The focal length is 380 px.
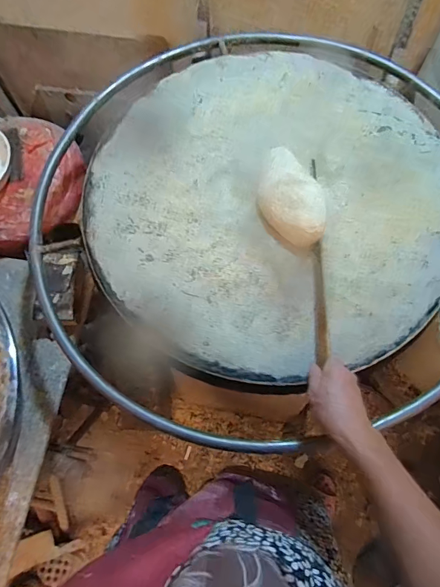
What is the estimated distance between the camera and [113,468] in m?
1.303

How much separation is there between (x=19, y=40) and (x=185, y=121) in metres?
0.709

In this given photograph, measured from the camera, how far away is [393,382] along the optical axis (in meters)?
1.019

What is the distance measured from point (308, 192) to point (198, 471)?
1063 mm

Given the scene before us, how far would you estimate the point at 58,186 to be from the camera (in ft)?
2.855

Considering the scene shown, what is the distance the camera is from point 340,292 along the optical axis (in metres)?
0.582

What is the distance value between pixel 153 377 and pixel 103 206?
720 mm

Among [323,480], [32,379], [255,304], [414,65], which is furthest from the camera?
[323,480]

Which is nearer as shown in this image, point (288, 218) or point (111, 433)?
point (288, 218)

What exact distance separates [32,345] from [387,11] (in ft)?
3.395

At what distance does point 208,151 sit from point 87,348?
3.313 feet

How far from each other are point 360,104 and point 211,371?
0.563 m

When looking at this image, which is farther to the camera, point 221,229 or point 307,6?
point 307,6

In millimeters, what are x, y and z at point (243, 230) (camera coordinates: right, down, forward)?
(40, -103, 628)

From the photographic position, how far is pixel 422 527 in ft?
1.152

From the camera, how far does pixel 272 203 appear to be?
59.8cm

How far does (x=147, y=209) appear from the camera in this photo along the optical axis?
2.139 ft

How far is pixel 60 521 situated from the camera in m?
1.187

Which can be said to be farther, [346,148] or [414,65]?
[414,65]

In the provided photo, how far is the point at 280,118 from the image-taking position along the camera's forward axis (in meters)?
0.697

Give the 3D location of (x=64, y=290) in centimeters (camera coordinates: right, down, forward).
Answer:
(-31.1, -0.5, 79.0)

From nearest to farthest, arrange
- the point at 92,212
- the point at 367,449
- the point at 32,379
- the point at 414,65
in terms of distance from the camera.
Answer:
the point at 367,449, the point at 92,212, the point at 32,379, the point at 414,65

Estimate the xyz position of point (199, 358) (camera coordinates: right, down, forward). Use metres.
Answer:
(-0.029, 0.097, 0.562)
